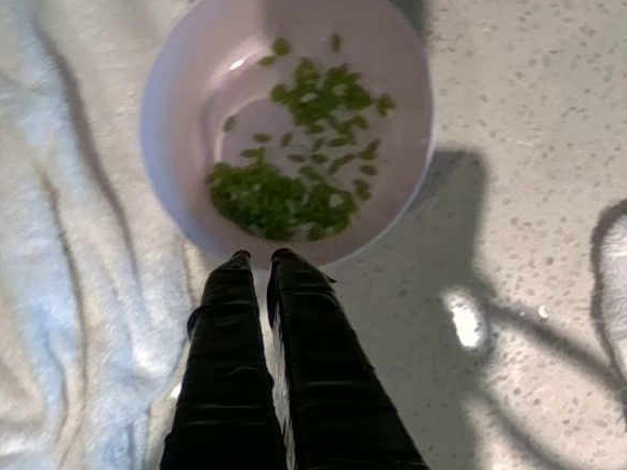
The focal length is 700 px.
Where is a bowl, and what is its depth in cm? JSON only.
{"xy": [303, 9], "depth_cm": 28.0}
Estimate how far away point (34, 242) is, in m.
0.31
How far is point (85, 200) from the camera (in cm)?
30.6
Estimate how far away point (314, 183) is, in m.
0.31
